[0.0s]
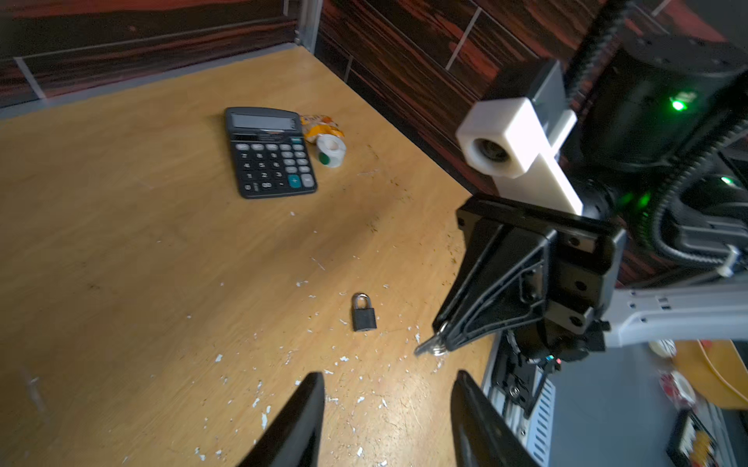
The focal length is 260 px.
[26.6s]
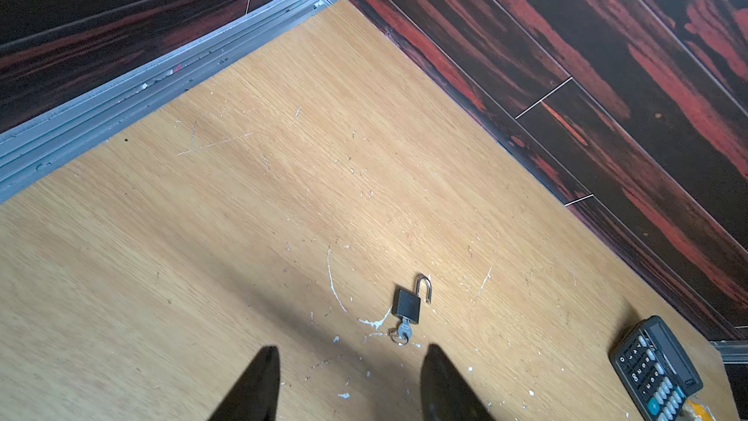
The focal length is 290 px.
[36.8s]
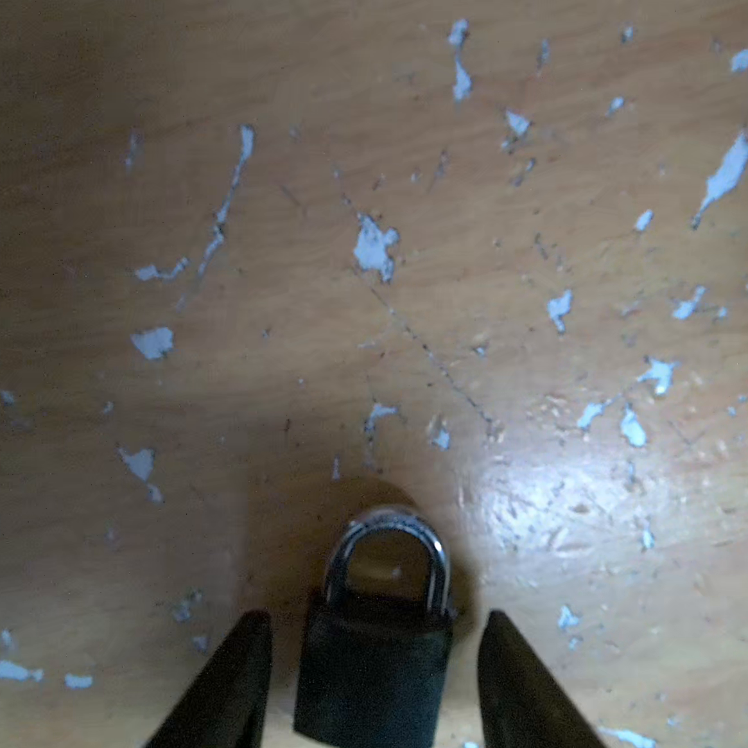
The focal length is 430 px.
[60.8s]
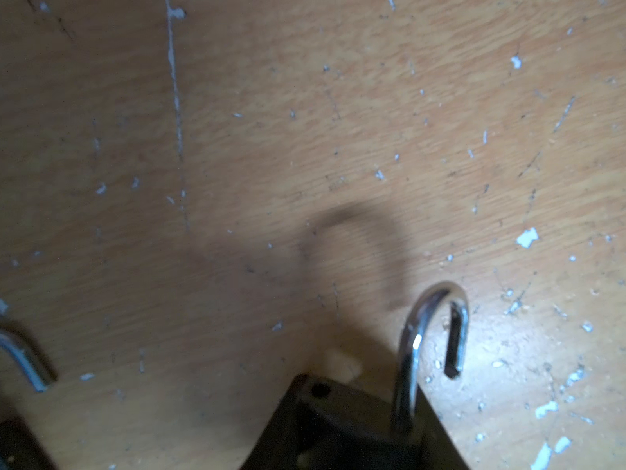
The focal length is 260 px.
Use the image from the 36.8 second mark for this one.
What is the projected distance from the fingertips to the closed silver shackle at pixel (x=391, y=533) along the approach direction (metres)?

Approx. 0.013 m

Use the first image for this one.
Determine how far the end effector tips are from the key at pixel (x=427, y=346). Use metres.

Approx. 0.073 m

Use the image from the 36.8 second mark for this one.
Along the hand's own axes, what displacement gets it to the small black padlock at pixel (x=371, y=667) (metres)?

0.001 m right, then 0.001 m down, then 0.005 m back

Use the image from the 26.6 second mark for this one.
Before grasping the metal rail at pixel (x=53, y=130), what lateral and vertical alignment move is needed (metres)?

0.283 m left, then 0.015 m up

